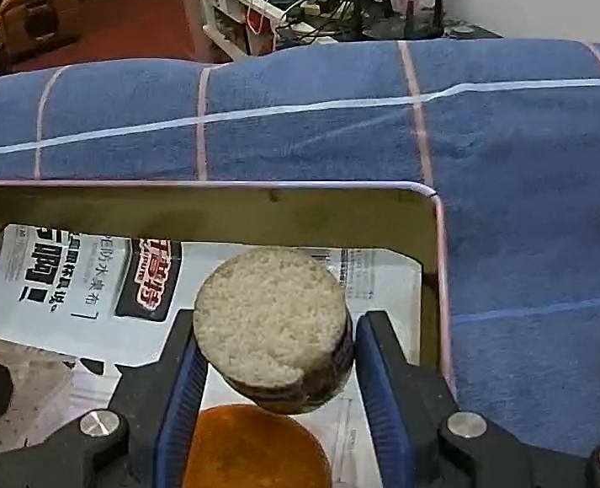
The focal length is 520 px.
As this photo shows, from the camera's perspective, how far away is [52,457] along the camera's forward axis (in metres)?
0.070

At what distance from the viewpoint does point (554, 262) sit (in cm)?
18.5

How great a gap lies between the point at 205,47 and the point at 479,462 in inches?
108.63

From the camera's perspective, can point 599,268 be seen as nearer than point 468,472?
No

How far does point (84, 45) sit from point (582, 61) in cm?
329.3

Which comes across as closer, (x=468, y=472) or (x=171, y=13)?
(x=468, y=472)

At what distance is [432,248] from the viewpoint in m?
0.171

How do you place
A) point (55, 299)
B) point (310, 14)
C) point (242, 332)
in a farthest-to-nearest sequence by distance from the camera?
point (310, 14) → point (55, 299) → point (242, 332)

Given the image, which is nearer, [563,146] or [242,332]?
[242,332]

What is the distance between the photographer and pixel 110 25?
10.175 feet

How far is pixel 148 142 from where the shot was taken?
217 mm

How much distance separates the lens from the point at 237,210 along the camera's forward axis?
0.186 m

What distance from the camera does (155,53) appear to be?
260.9 centimetres

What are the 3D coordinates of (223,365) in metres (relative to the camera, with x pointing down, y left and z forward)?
(0.025, 0.016, 0.104)

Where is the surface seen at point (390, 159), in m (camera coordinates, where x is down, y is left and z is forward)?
(-0.032, -0.035, 0.197)

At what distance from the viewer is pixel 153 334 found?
0.622 ft

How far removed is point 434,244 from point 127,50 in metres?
2.950

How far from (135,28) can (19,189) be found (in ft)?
10.625

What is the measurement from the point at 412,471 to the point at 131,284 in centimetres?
15.6

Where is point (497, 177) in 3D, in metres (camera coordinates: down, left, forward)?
(-0.024, -0.077, 0.189)

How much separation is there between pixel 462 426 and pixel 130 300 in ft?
0.501

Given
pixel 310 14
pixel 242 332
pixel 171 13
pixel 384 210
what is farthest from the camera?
pixel 171 13

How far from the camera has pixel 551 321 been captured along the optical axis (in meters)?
0.173
